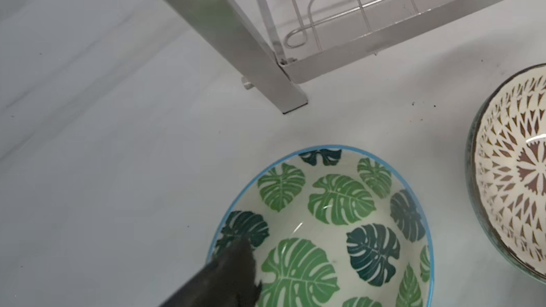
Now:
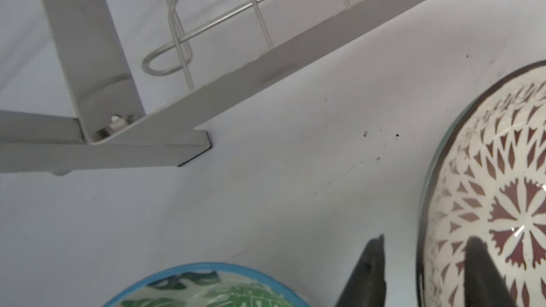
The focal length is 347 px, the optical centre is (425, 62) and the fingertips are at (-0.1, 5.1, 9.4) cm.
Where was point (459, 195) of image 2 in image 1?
[499, 138]
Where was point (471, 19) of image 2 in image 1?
[484, 38]
